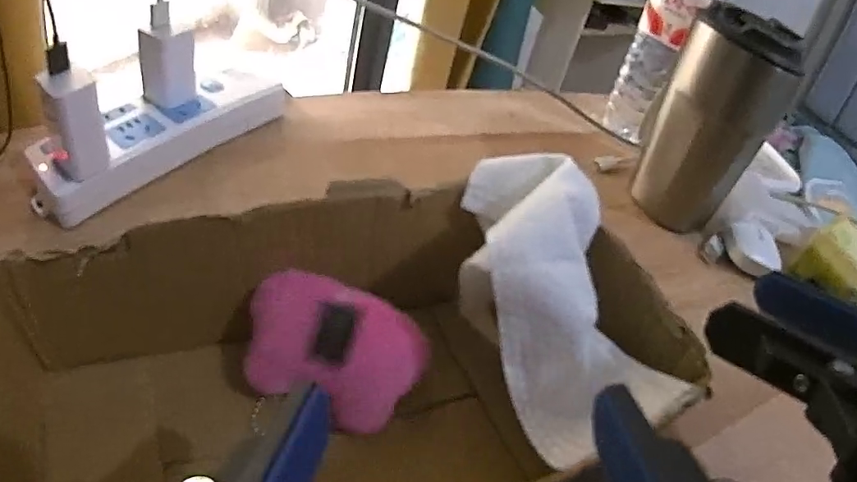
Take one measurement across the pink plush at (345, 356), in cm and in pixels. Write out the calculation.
Real size ~ 7.1 cm
Edge pixels: (252, 315), (411, 386)
Apparent size = sqrt((411 - 252)**2 + (386 - 315)**2) = 174 px
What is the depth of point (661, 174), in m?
0.34
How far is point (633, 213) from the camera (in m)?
0.36
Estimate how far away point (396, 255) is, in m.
0.22
